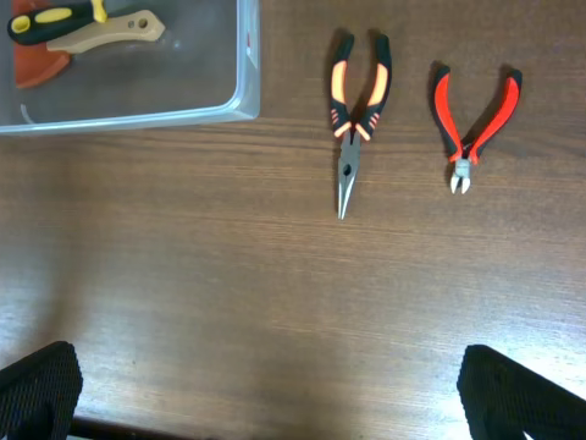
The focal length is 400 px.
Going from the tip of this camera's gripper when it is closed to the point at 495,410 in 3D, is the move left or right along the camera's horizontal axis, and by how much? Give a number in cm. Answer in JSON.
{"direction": "right", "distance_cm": 4.8}

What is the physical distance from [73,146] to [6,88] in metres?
0.11

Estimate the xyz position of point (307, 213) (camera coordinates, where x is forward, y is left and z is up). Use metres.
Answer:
(0.392, -0.013, 0.007)

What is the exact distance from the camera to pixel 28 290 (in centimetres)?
45.1

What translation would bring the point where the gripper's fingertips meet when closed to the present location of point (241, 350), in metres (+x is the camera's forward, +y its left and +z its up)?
(0.318, 0.049, -0.102)

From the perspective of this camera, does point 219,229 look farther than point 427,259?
Yes

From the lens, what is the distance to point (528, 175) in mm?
359

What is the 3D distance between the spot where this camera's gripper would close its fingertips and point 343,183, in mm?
293

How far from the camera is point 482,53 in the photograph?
1.172 feet

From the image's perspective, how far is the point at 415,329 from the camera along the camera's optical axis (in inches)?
15.06

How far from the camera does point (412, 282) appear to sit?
38.0 cm

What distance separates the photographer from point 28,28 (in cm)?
37.3

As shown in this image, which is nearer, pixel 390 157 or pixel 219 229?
pixel 390 157

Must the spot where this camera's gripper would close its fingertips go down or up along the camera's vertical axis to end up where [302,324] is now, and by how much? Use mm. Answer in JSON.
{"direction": "down", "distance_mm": 70}

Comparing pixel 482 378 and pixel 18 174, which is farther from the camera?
pixel 18 174

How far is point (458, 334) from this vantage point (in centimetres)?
37.7

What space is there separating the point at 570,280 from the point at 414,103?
0.21m

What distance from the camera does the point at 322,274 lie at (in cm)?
39.3

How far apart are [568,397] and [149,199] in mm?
405

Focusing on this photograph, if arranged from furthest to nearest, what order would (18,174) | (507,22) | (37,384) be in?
(18,174)
(507,22)
(37,384)

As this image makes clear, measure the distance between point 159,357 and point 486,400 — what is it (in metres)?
0.41

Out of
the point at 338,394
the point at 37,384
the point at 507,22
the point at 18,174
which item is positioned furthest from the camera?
the point at 18,174

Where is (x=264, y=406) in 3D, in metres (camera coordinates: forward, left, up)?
(0.413, 0.030, -0.195)

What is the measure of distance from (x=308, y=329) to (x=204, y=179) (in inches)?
7.32

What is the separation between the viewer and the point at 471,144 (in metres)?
0.35

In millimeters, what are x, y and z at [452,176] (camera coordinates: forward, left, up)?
(367, -144, 39)

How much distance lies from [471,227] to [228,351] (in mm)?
269
